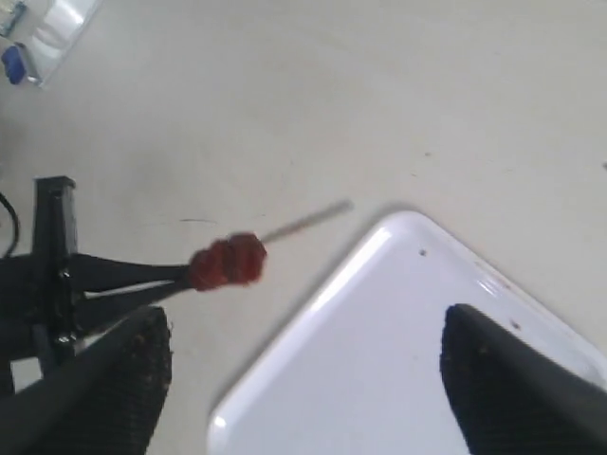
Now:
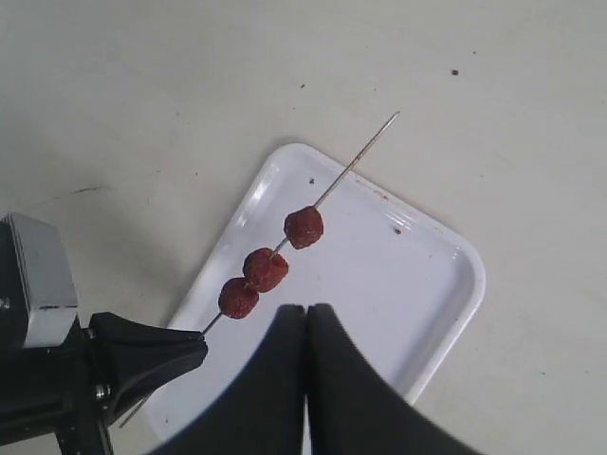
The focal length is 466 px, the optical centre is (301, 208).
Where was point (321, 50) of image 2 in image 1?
[451, 121]
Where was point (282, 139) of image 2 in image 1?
[395, 204]
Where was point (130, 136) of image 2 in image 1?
[242, 176]
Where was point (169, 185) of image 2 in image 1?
[272, 229]
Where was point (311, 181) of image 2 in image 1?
[422, 253]
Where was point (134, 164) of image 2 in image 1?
[241, 203]
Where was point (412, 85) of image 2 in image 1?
[551, 171]
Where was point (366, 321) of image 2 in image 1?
hidden
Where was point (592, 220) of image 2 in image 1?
out of view
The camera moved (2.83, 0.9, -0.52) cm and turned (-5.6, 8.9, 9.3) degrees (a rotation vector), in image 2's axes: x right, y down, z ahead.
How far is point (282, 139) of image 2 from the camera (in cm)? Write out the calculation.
Same point in image 1: (395, 204)
Lens distortion: small
Corrected for the turn = (395, 204) rotated by (5.6, -8.9, -9.3) degrees = (317, 150)
Parallax in x = 317 − 282 = 35 px
Pixels from centre = 317 − 301 = 16 px
Depth = (focal length × move right − pixels from centre × move ahead) / parallax = (466 × 2.83 − 16 × (-0.52)) / 35 = (1318.78 − (-8.32)) / 35 = 1327.1 / 35 = 37.9 cm
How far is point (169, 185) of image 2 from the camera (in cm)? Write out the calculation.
Same point in image 1: (272, 229)
Lens distortion: small
Corrected for the turn = (272, 229) rotated by (5.6, -8.9, -9.3) degrees = (198, 194)
Parallax in x = 198 − 169 = 29 px
Pixels from centre = 198 − 301 = -103 px
Depth = (focal length × move right − pixels from centre × move ahead) / parallax = (466 × 2.83 − (-103) × (-0.52)) / 29 = (1318.78 − 53.56) / 29 = 1265.22 / 29 = 43.6 cm
